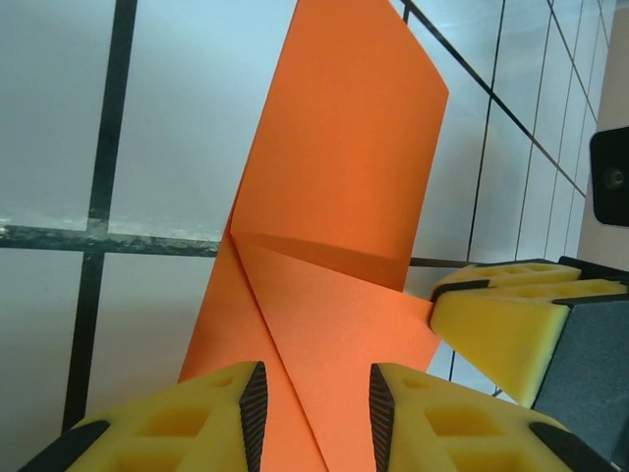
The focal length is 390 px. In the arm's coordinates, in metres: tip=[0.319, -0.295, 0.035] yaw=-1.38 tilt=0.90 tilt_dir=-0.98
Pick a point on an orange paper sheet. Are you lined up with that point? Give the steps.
Orange paper sheet: pixel (305, 297)
Spot straight below the gripper: (249, 350)
Error right in the image ≈ 0.020 m
Error up in the image ≈ 0.012 m
Image right, in the arm's axes = (cos(yaw), sin(yaw)) = (cos(-1.38), sin(-1.38)) = (0.190, -0.982)
Image up, in the arm's axes = (-sin(yaw), cos(yaw)) = (0.982, 0.190)
Move = error right × image right + error up × image up = 0.020 × (0.190, -0.982) + 0.012 × (0.982, 0.190) = (0.016, -0.017) m
New position = tip + move = (0.319, -0.295) + (0.016, -0.017) = (0.335, -0.312) m
Length of the move = √(0.016² + (-0.017)²) = 0.023 m
Lined up (within 0.02 m)? 0.023 ≥ 0.02, so no
